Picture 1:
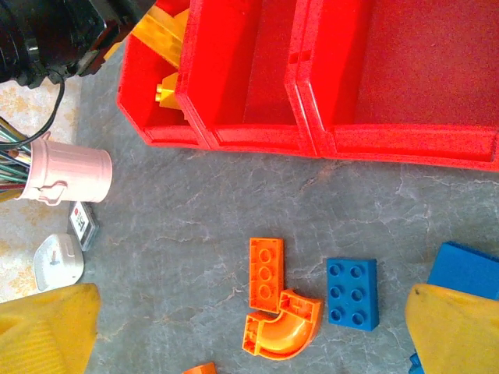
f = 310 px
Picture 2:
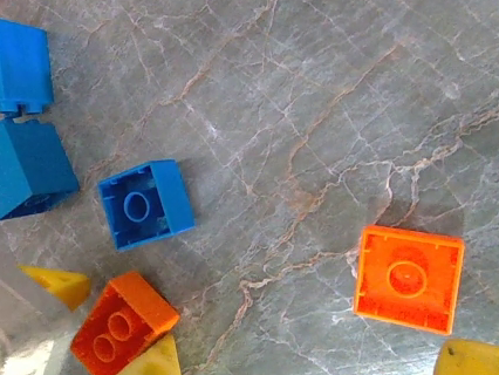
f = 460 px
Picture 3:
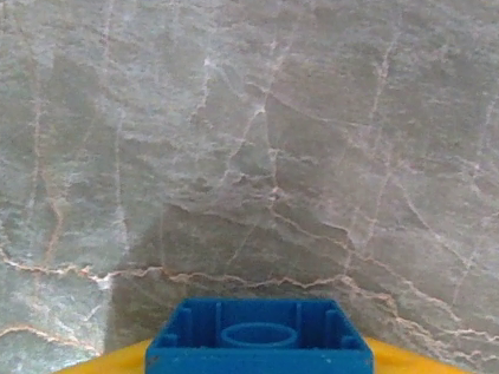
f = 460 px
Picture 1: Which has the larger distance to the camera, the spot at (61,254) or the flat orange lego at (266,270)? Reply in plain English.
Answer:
Of the pair the spot at (61,254) and the flat orange lego at (266,270), the one farther out is the spot at (61,254).
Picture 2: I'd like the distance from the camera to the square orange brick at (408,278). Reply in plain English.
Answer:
As far as I can tell, the square orange brick at (408,278) is 16.4 centimetres from the camera.
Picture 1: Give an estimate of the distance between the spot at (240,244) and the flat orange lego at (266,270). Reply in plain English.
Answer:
distance from the spot at (240,244) to the flat orange lego at (266,270) is roughly 4.5 centimetres
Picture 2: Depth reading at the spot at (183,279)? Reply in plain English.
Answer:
From where the picture was taken, the spot at (183,279) is about 21.2 centimetres away.
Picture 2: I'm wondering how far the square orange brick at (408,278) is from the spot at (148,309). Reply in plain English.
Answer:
The vector from the spot at (148,309) to the square orange brick at (408,278) has a length of 10.8 centimetres.
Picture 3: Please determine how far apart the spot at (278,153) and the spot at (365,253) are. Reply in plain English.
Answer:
The vector from the spot at (278,153) to the spot at (365,253) has a length of 2.7 centimetres.
